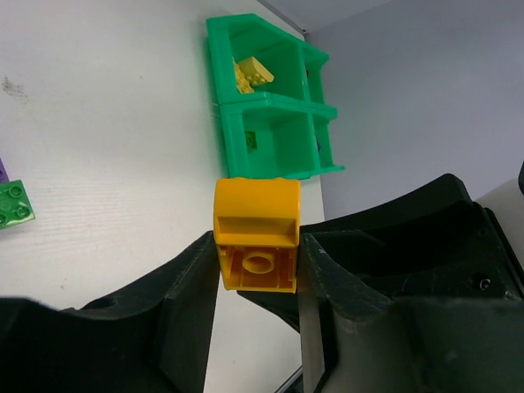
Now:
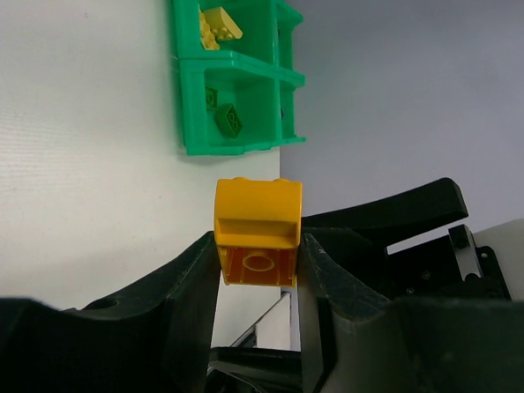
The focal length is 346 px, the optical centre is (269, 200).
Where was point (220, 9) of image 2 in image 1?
[251, 58]
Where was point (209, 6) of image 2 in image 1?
[242, 57]
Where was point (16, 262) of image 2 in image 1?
[91, 289]
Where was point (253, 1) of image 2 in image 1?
[281, 48]
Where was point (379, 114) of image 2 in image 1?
[415, 135]
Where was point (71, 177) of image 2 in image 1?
[134, 213]
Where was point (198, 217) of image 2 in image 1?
hidden
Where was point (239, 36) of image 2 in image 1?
[271, 80]
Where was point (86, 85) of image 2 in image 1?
[143, 134]
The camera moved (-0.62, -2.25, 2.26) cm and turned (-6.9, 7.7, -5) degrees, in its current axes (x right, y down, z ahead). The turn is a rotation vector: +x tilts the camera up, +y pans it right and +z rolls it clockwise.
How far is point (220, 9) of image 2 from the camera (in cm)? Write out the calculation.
Match in image 1: (251, 58)
Lens distortion: small
Corrected for the turn = (251, 58) rotated by (6.9, -7.7, 5) degrees = (217, 1)
Parallax in y = 1 - 9 = -8 px, too small to triangulate
Depth by eye ≈ 48.0 cm
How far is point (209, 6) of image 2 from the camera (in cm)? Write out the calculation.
Match in image 1: (242, 57)
Lens distortion: small
Corrected for the turn = (242, 57) rotated by (6.9, -7.7, 5) degrees = (207, -2)
Parallax in y = -2 - 6 = -8 px, too small to triangulate
Depth by eye ≈ 51.2 cm
